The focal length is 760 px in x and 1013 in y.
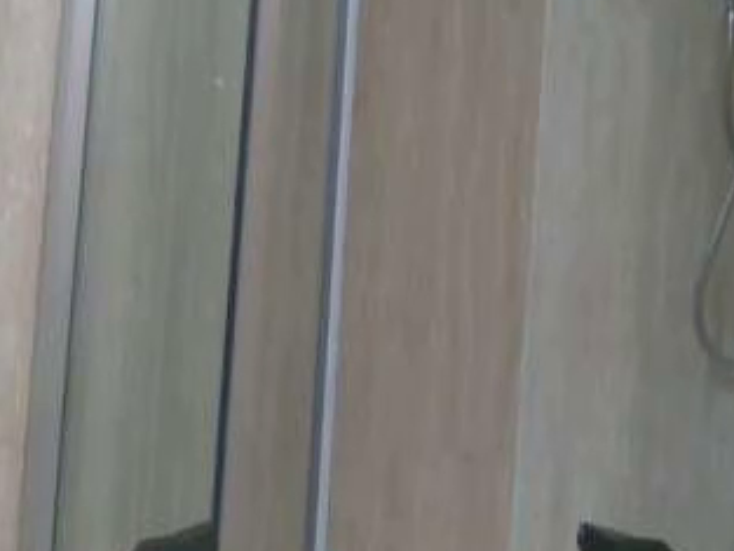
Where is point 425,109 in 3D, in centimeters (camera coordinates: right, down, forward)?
(9.5, -20.1, 123.4)

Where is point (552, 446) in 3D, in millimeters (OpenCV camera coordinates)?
(316, 218, 1302)

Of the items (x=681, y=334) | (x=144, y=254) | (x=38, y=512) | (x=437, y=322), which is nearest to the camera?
(x=38, y=512)

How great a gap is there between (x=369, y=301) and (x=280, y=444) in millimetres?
219

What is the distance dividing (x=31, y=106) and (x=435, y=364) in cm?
67.9

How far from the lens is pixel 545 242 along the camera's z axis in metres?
1.356

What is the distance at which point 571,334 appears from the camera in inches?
51.12

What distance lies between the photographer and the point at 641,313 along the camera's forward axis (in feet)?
3.962

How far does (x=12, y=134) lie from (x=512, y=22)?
2.816 feet

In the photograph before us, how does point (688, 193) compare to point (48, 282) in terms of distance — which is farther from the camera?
point (688, 193)

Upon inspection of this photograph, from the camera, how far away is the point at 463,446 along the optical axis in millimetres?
1297

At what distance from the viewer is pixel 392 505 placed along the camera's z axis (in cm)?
120.2

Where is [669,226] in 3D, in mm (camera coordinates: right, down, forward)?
(469, -57, 1186)

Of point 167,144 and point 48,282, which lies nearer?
point 48,282

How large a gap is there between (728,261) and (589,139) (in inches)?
11.44

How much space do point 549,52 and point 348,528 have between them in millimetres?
732

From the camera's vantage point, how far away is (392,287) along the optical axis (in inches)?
47.09

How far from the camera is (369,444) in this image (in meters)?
1.169

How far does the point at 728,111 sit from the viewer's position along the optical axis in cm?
113.5

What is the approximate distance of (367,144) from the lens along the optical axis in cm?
114.0

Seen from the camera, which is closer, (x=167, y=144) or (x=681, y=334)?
(x=167, y=144)

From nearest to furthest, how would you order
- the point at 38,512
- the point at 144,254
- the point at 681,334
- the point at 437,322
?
the point at 38,512 → the point at 144,254 → the point at 681,334 → the point at 437,322

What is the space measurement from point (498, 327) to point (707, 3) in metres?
0.507
